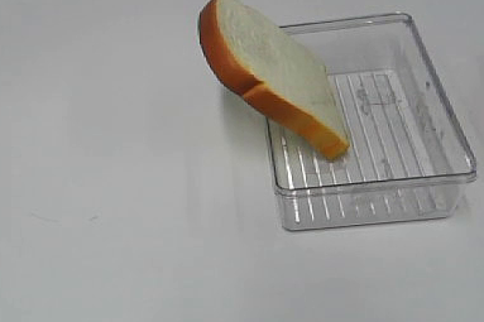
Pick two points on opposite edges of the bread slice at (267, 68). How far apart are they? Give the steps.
Physical span ≈ 13.9 cm
Edges: (199, 17), (345, 126)
Span in pixels = √((345 - 199)² + (126 - 17)²) = 182 px
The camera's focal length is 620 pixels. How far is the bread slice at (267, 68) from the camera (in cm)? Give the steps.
Distance from the camera = focal length · physical span / span in pixels = 620 · 13.9 / 182 = 47.4 cm
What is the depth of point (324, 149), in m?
0.47
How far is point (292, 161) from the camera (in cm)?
49.0
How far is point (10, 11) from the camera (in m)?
0.67
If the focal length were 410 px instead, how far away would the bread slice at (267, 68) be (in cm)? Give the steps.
Distance from the camera = focal length · physical span / span in pixels = 410 · 13.9 / 182 = 31.3 cm
